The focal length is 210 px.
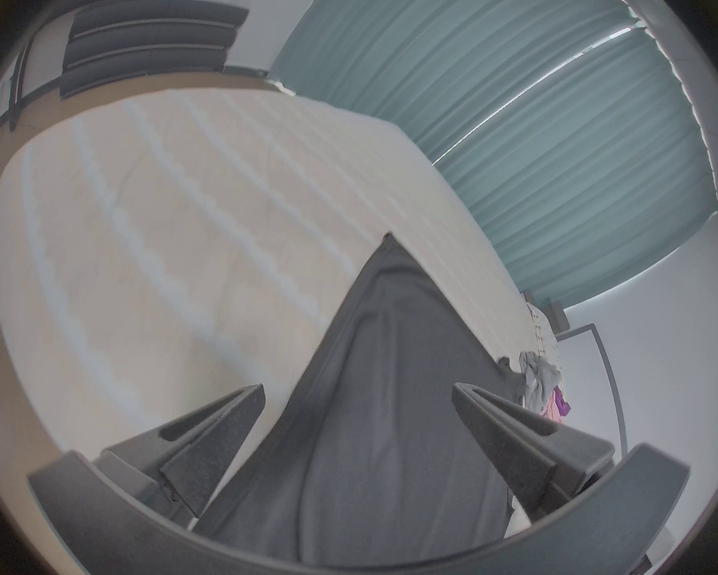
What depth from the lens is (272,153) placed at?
9.86 inches

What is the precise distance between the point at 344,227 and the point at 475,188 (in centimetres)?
143.0

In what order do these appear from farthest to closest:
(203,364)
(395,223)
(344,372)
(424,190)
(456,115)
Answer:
(456,115) → (424,190) → (395,223) → (344,372) → (203,364)

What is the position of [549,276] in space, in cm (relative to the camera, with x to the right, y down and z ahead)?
(161.2, -9.7, 136.1)

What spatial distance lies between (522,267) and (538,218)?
16.91 inches

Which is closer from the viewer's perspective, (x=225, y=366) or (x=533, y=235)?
(x=225, y=366)

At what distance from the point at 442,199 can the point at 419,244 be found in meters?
0.47

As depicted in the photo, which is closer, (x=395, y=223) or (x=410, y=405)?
(x=410, y=405)

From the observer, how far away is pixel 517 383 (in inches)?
17.23

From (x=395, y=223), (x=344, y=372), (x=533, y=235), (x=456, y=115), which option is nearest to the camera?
(x=344, y=372)

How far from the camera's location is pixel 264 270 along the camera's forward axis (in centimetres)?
17.6

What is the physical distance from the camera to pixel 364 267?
0.26 meters

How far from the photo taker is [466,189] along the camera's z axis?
50.58 inches

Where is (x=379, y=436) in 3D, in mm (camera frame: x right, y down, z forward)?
(20, 144, 173)

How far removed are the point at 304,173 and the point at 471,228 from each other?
0.88 metres

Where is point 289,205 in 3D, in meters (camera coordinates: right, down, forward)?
(-0.083, -0.097, 0.228)

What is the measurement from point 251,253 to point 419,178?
27.09 inches

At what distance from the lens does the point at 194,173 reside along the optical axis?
163 millimetres

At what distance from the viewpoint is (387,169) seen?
1.632 ft

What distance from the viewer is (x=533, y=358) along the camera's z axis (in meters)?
0.60

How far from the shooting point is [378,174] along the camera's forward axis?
1.447 ft
